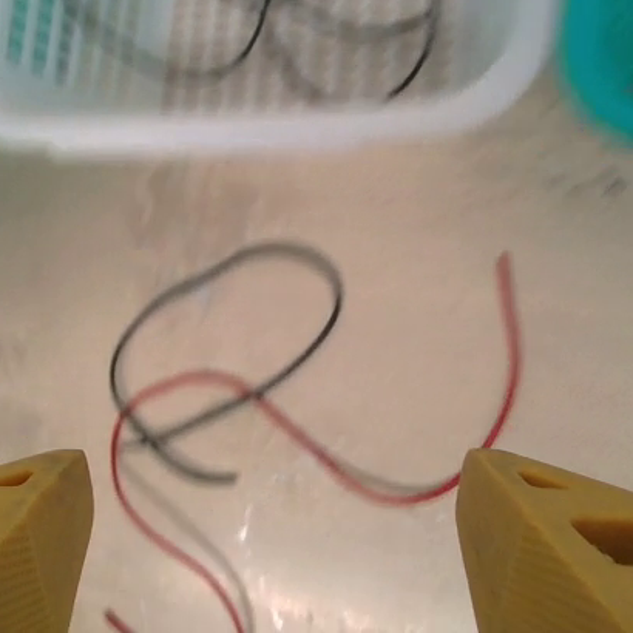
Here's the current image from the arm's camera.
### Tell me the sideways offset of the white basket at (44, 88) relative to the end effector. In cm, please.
12.3 centimeters left.

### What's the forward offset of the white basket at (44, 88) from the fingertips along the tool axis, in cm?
Around 25.3 centimeters.

